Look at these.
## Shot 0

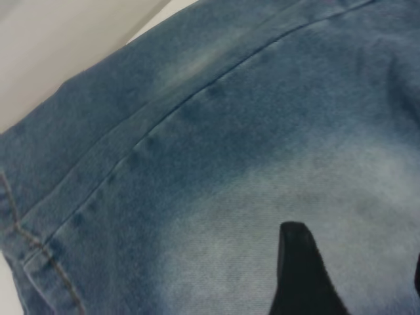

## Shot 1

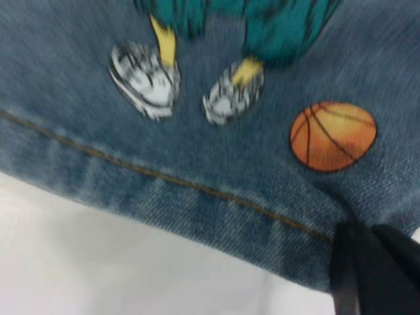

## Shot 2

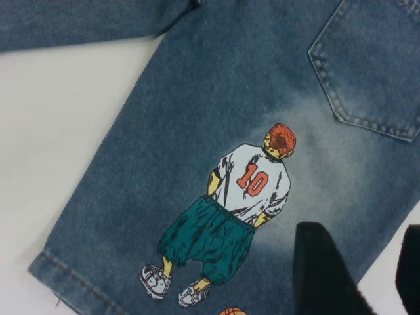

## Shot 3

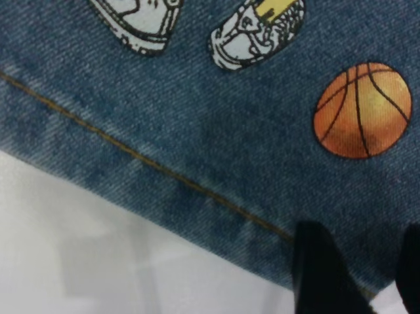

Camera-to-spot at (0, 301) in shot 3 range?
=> The spot at (0, 301) in shot 3 sits 12.3cm from the camera.
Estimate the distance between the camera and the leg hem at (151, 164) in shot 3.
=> The leg hem at (151, 164) in shot 3 sits 11.0cm from the camera.
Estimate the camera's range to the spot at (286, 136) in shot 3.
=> The camera is separated from the spot at (286, 136) in shot 3 by 11.3cm.
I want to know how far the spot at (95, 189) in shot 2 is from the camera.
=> The range from the camera to the spot at (95, 189) in shot 2 is 30.5cm.
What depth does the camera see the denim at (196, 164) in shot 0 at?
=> The denim at (196, 164) in shot 0 appears at a camera distance of 25.1cm.
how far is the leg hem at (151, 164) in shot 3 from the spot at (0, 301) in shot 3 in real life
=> The 3D distance between the spot at (0, 301) in shot 3 and the leg hem at (151, 164) in shot 3 comes to 6.5cm.
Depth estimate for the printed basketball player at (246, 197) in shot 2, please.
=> The range from the camera to the printed basketball player at (246, 197) in shot 2 is 31.7cm.
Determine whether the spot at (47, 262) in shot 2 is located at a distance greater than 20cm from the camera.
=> Yes
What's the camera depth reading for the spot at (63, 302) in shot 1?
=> Measured from the camera, the spot at (63, 302) in shot 1 is 17.2cm away.
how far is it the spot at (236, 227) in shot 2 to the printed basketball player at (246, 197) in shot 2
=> The spot at (236, 227) in shot 2 and the printed basketball player at (246, 197) in shot 2 sit about 2.5cm from each other.
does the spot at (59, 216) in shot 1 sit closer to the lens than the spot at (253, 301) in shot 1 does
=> Yes
